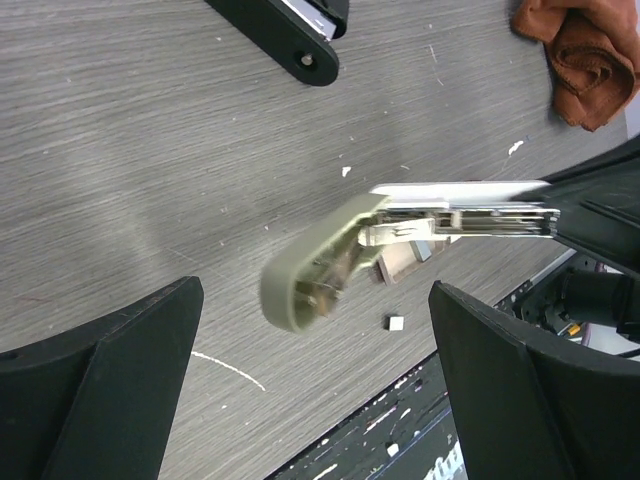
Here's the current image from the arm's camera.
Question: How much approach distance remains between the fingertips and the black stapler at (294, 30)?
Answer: 183 mm.

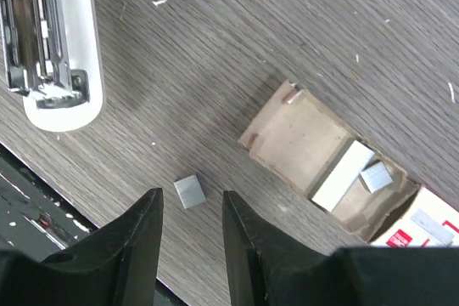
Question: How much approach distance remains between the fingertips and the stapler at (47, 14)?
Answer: 24 mm.

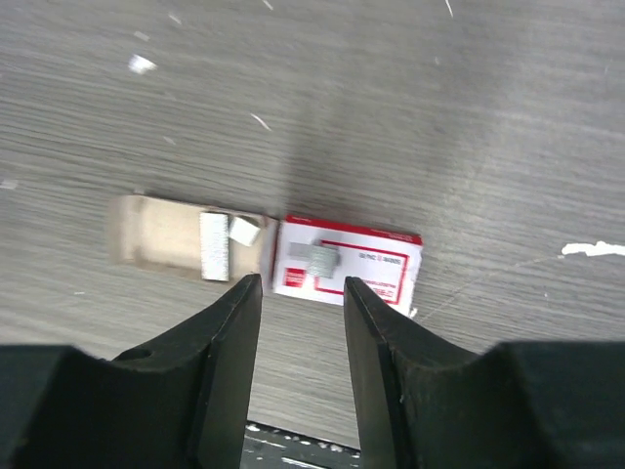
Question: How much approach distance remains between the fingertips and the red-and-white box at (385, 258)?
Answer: 28 mm.

